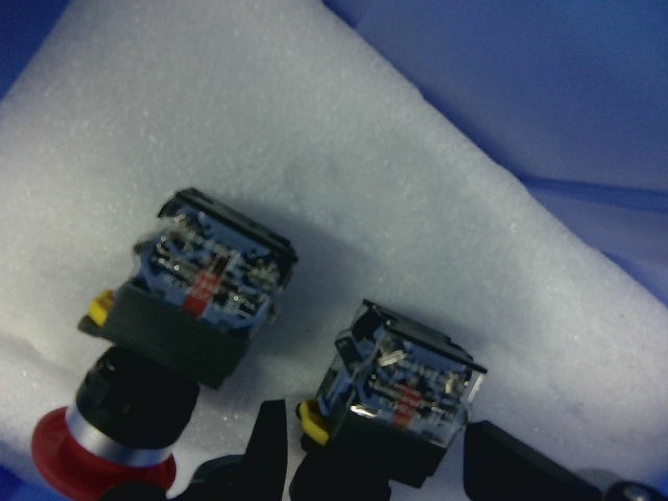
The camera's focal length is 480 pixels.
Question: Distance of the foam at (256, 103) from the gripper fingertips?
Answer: approximately 10.8 centimetres

